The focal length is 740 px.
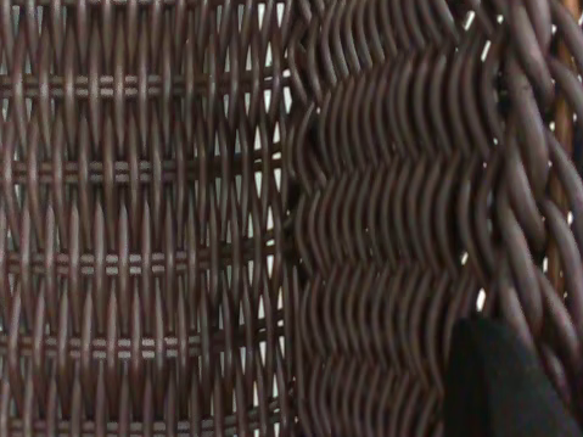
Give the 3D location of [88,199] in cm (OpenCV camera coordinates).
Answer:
(-6.4, -0.6, 23.4)

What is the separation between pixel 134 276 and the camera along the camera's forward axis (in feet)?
0.775

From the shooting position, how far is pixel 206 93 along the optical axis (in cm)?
23.2

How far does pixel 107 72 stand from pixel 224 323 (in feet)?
0.289

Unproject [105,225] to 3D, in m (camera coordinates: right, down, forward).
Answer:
(-0.059, 0.002, 0.236)

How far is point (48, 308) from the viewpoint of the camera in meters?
0.238

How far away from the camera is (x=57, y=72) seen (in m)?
0.234

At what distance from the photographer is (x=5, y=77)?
234 millimetres

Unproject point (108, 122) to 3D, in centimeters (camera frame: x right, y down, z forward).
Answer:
(-5.8, -3.1, 23.5)

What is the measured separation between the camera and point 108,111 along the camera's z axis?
0.235m

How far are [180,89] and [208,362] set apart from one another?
0.286ft

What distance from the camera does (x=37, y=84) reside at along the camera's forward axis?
0.768 ft

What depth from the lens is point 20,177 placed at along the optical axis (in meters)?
0.236

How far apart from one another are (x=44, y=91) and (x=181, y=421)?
114 mm

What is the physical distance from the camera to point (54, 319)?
238 mm

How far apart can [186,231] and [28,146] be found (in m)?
0.057

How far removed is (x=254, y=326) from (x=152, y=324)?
3.3cm

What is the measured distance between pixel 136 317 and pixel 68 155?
0.056 metres
